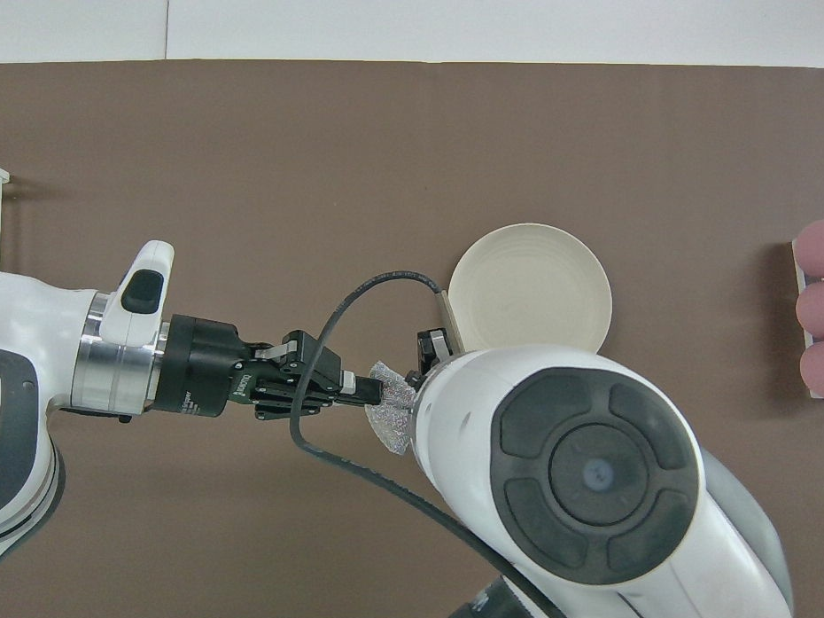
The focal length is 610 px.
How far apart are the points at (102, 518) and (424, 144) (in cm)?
68.2
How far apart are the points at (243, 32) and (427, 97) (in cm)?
29.6
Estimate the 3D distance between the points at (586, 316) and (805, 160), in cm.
40.2
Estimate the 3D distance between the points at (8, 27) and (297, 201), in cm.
52.2
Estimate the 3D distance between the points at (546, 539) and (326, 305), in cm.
69.7
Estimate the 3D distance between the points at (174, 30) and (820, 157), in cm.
96.9
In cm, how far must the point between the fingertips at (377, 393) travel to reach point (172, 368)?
17.0
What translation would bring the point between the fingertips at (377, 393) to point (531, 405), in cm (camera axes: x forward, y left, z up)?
-32.3, -7.3, 3.5
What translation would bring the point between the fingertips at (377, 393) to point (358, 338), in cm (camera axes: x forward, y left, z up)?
32.7, 4.9, 3.7
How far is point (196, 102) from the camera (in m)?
0.89
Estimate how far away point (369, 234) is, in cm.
87.7
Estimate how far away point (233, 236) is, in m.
0.88
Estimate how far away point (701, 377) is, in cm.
84.6
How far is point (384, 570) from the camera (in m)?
0.82
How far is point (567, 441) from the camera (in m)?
0.20
